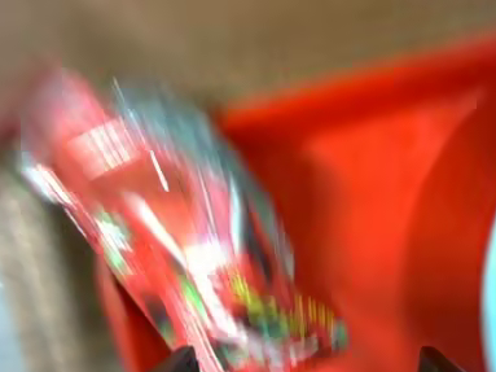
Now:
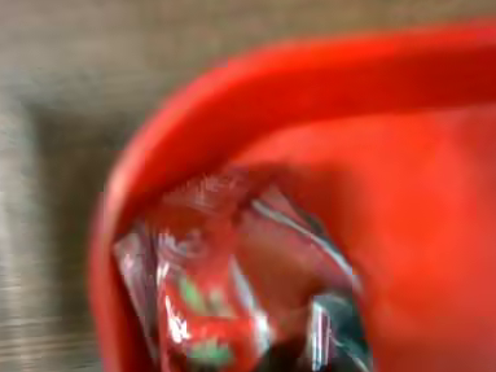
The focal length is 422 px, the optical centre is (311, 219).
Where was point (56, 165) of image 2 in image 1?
[65, 222]
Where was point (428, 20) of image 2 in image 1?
[296, 86]
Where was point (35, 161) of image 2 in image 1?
[50, 221]
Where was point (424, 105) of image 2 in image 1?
[302, 142]
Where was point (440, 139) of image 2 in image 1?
[318, 162]
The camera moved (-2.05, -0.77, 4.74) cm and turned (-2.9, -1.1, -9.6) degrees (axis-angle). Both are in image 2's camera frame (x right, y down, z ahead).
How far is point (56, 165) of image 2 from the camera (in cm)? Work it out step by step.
In image 1: (65, 222)
Lens distortion: small
Without the rotation = (65, 222) rotated by (2.9, 1.1, 9.6) degrees = (80, 161)
Disparity in x = 80 - 56 = 24 px
Pixels from centre = 80 - 311 = -231 px
Depth = (focal length * move right - pixels from centre * move ahead) / disparity = (422 * (-2.05) - (-231) * 4.74) / 24 = (-865.1 - (-1094.94)) / 24 = 229.84 / 24 = 9.6 cm
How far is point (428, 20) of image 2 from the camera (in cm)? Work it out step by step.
In image 1: (296, 86)
Lens distortion: small
Without the rotation = (296, 86) rotated by (2.9, 1.1, 9.6) degrees = (328, 62)
Disparity in x = 328 - 428 = -100 px
Pixels from centre = 328 - 311 = 17 px
Depth = (focal length * move right - pixels from centre * move ahead) / disparity = (422 * (-2.05) - 17 * 4.74) / (-100) = (-865.1 - 80.58) / (-100) = -945.68 / (-100) = 9.5 cm
